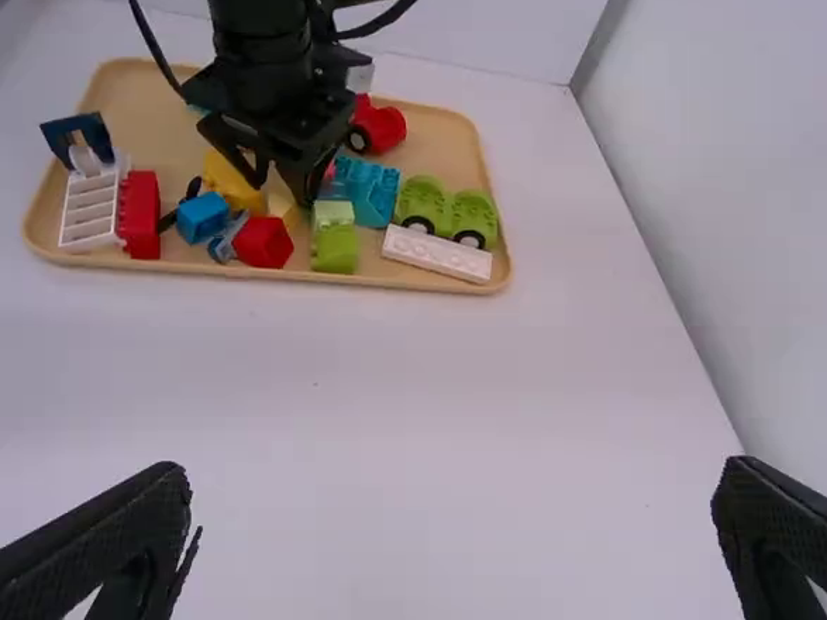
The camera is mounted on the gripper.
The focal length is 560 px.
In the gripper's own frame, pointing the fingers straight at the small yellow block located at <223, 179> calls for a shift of 18.6cm to the left and 4.2cm down.
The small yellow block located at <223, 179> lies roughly 41.2cm from the fingertips.
